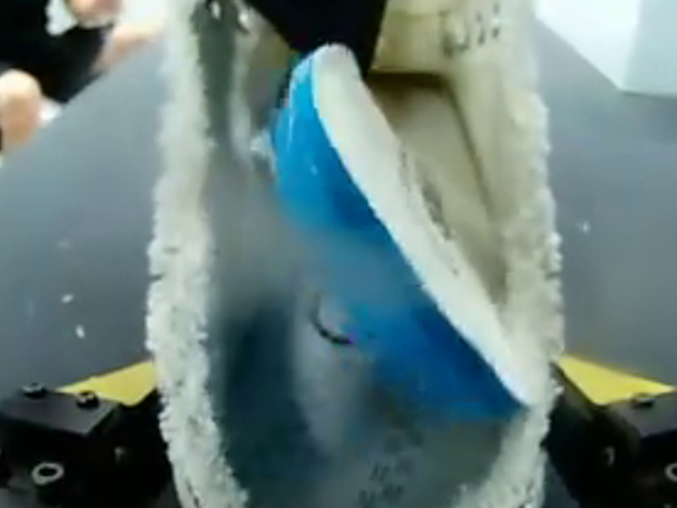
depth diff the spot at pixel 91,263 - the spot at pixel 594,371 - 2.9 inches
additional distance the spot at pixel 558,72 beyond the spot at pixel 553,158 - 4.5 inches
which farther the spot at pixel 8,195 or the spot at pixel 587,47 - the spot at pixel 587,47
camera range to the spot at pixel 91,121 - 11.0 inches
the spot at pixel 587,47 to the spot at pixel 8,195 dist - 17.3 inches
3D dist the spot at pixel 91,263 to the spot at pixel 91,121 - 5.6 inches
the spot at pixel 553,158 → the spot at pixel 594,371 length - 6.6 inches
